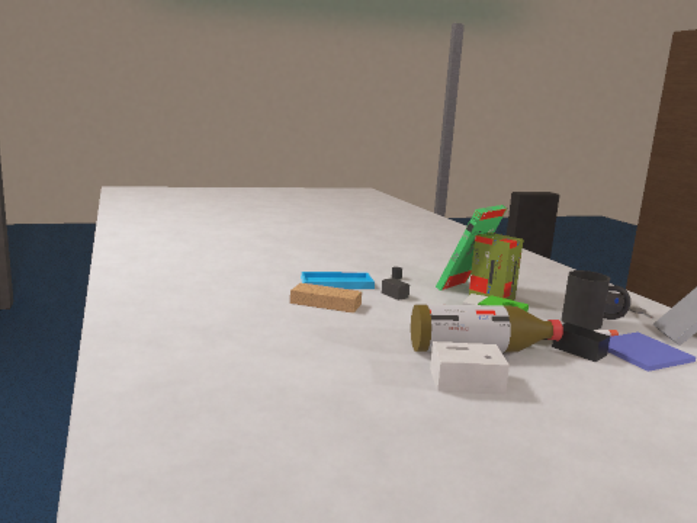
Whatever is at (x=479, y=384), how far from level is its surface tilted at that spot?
90°
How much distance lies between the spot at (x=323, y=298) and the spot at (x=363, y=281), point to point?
17.6cm
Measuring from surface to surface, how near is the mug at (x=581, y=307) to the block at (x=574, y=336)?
7.5cm
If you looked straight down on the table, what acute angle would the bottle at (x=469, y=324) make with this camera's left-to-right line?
6°
